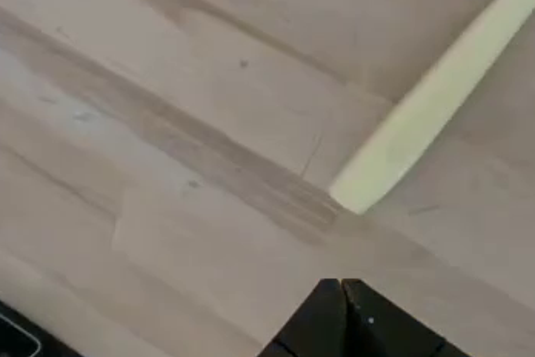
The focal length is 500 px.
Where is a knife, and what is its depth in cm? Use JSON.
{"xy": [458, 83], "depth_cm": 17.3}
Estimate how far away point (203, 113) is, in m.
0.221
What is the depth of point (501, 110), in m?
0.177
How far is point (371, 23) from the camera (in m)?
0.182
